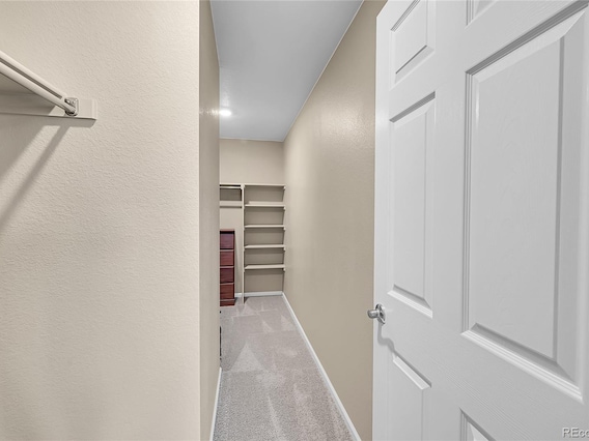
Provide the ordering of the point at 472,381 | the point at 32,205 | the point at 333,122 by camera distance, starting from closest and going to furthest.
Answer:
the point at 472,381 → the point at 32,205 → the point at 333,122

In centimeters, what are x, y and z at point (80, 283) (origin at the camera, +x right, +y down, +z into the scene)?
(-78, 23, 106)

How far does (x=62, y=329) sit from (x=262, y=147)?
13.1 feet

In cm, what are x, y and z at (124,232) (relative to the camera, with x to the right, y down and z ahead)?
(-63, 4, 107)

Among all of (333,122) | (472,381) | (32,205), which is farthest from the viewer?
(333,122)

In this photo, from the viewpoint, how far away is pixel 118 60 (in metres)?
1.05

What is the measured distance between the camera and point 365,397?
5.08 ft

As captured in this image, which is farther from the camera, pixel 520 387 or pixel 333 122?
pixel 333 122

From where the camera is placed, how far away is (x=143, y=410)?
109cm

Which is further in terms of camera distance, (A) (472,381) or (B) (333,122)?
(B) (333,122)

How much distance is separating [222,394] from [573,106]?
2.38 m

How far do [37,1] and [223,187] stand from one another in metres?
3.46

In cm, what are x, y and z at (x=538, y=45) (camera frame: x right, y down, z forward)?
(42, -30, 49)

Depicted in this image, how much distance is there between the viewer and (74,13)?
40.6 inches

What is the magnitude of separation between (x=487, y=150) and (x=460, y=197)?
0.37 ft

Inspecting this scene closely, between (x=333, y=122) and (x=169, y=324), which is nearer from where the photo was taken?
(x=169, y=324)

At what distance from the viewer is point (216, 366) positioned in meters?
1.97

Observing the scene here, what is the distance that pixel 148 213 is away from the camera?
1.09 m

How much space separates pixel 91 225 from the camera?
106 cm

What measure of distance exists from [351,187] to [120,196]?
4.10 feet

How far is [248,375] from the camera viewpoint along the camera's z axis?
2.32 metres

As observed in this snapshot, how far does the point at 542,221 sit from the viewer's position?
0.49 meters

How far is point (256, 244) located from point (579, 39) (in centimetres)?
441
